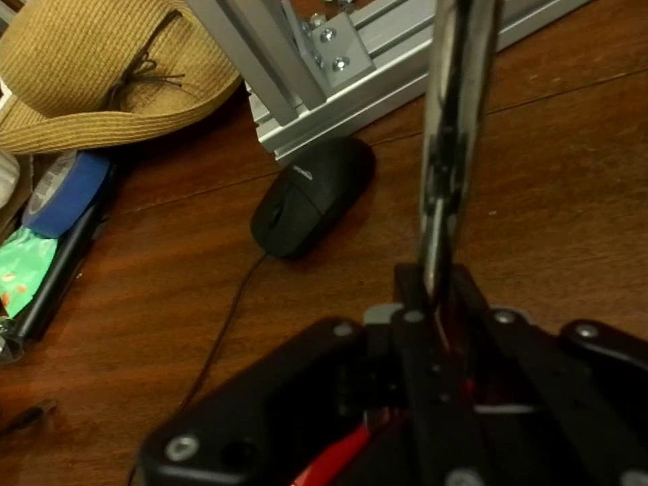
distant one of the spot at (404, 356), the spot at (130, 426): spot at (130, 426)
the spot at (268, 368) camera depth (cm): 10.6
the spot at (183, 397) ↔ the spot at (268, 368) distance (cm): 25.7
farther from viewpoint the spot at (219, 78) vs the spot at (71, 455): spot at (219, 78)
